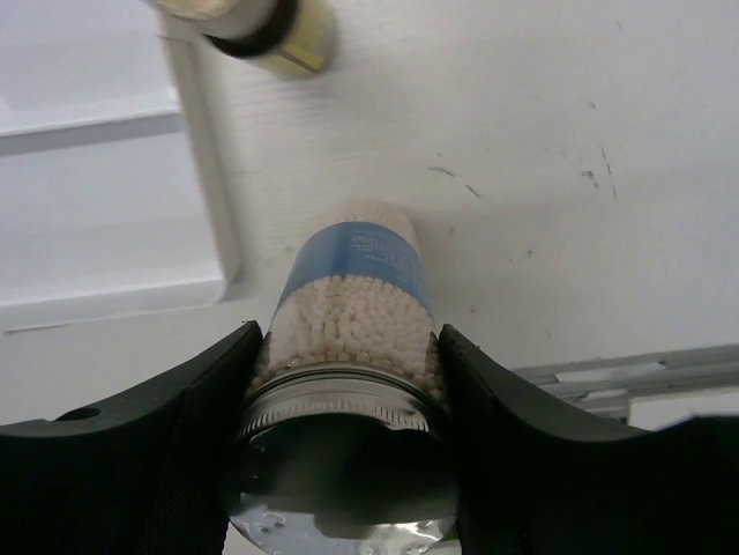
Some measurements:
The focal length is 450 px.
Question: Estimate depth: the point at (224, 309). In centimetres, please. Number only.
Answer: 29.5

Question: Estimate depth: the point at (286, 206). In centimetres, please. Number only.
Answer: 26.9

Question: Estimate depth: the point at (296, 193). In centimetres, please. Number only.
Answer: 26.6

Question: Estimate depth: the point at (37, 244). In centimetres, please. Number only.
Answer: 27.3

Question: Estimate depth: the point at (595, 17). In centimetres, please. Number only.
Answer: 23.1

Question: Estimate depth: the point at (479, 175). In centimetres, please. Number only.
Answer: 26.2

